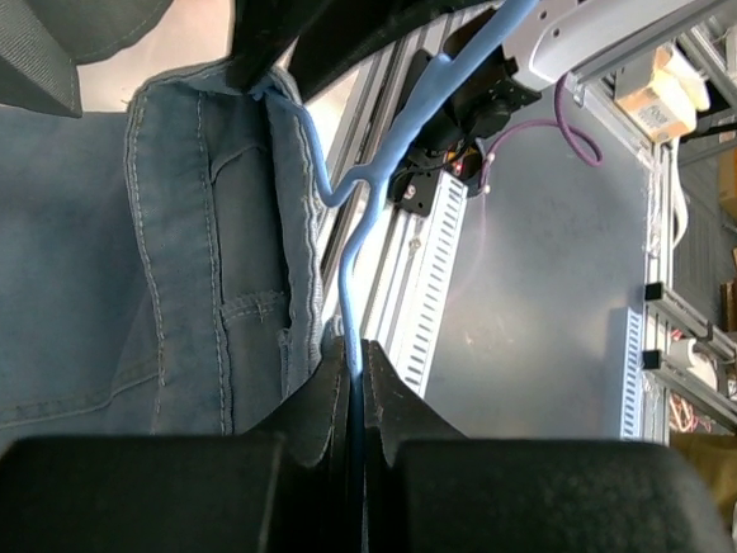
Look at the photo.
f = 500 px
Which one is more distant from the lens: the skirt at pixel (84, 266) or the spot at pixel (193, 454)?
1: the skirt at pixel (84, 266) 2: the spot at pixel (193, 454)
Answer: 1
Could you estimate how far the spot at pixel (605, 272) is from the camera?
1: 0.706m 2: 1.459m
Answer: 1
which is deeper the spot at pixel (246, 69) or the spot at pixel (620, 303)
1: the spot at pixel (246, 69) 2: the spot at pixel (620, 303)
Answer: 2
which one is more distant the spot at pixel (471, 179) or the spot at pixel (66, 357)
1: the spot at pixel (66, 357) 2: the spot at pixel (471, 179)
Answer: 2
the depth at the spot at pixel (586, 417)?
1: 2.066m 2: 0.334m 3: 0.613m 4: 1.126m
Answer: 3
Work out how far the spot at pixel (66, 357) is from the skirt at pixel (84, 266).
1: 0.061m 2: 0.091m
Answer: 1
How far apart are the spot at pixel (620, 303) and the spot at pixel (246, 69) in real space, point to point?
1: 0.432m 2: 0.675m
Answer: 2
